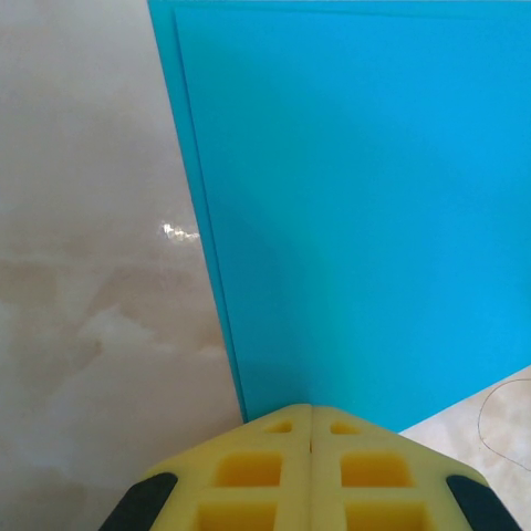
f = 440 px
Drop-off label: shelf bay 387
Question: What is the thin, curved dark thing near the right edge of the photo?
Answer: a hair or thread

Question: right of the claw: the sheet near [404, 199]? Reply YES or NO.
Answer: YES

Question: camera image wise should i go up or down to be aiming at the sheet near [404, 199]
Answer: up

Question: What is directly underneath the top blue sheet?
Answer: another blue sheet

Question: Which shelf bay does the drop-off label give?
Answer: bay 387

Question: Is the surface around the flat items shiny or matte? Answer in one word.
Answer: Shiny

